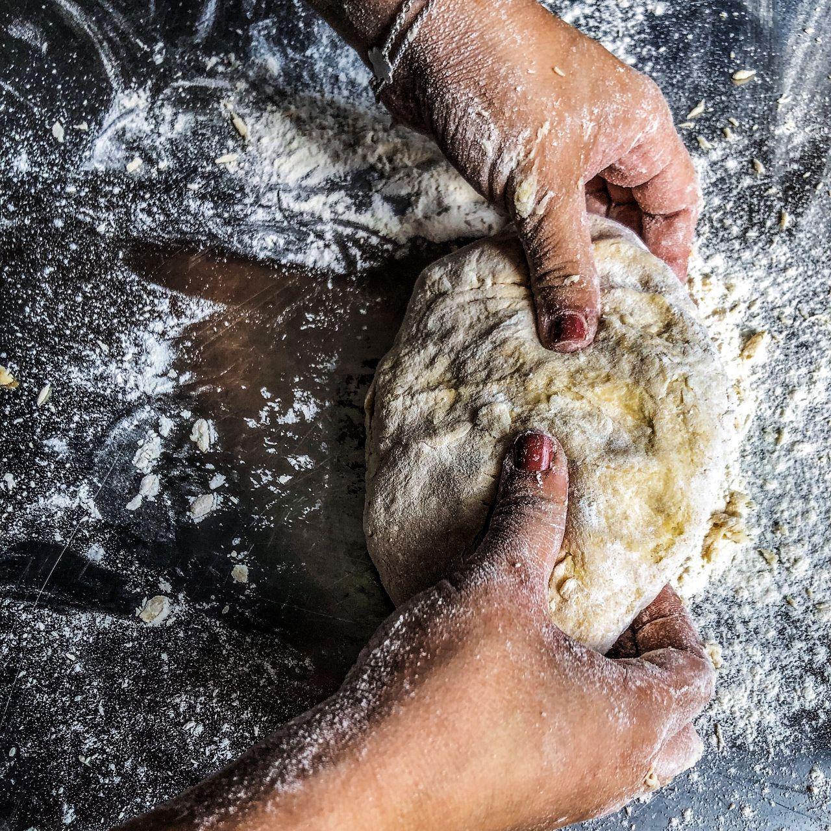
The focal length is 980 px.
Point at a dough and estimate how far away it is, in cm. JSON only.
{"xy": [580, 398], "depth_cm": 39.1}
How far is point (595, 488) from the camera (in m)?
0.38
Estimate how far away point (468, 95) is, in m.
0.40
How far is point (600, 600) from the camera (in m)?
0.38
